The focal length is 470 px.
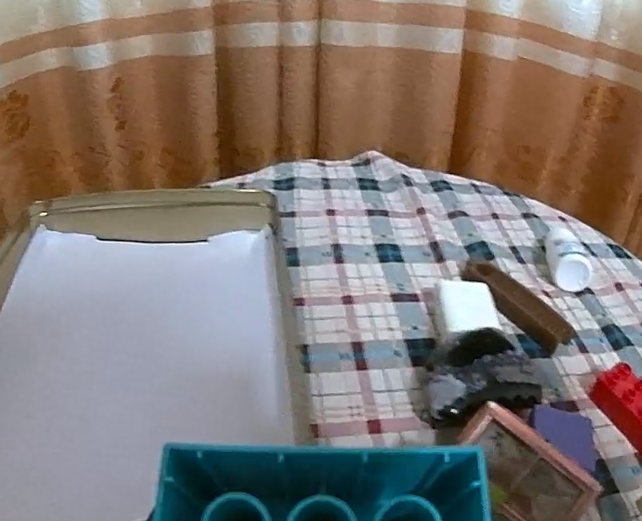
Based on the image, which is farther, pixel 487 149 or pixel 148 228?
pixel 487 149

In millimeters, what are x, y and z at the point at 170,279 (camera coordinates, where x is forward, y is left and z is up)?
(315, 104, -11)

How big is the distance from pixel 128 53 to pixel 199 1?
0.126 meters

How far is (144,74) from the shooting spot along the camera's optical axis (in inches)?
23.06

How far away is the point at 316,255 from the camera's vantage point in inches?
14.37

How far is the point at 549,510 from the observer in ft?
0.568

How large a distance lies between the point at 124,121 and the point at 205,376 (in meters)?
0.478

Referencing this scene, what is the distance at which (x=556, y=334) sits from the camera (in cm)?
28.4

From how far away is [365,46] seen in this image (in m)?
0.565

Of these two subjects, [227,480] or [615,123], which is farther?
[615,123]

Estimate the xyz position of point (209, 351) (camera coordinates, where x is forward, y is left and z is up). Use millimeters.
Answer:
(262, 65, -52)

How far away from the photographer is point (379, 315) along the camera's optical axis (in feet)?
1.024

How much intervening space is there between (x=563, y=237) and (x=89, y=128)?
57.4 centimetres

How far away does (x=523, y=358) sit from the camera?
0.239 meters

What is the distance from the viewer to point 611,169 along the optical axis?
2.421ft

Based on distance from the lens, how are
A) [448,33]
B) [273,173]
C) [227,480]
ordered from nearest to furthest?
[227,480] < [273,173] < [448,33]

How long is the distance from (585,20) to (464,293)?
0.591 metres

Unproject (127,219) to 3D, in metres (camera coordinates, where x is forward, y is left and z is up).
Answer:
(0.342, 0.149, 0.037)

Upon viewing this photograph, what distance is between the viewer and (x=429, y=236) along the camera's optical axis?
39.0 centimetres

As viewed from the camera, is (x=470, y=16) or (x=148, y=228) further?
(x=470, y=16)

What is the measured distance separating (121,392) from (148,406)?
20mm

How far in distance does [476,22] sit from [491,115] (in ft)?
0.466

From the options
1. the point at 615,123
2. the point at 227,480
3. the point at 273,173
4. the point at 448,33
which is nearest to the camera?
the point at 227,480
